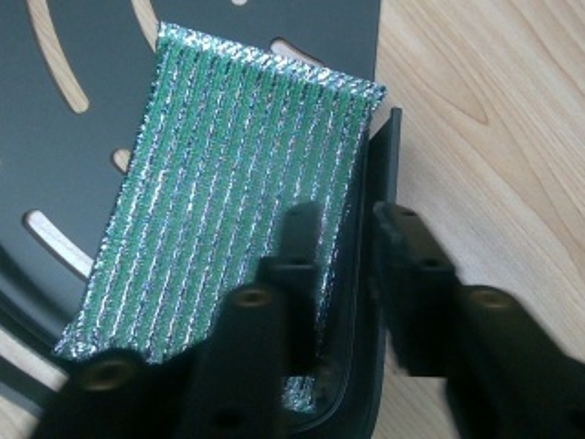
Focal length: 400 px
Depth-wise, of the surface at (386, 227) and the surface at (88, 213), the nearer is the surface at (386, 227).
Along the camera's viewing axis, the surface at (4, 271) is 15.3 centimeters out.
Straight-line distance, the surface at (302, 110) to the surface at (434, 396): 12.7 centimeters.
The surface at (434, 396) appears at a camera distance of 16.3 centimeters.
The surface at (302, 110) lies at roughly 13.5 centimeters from the camera.
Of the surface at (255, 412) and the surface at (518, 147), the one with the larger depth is the surface at (518, 147).
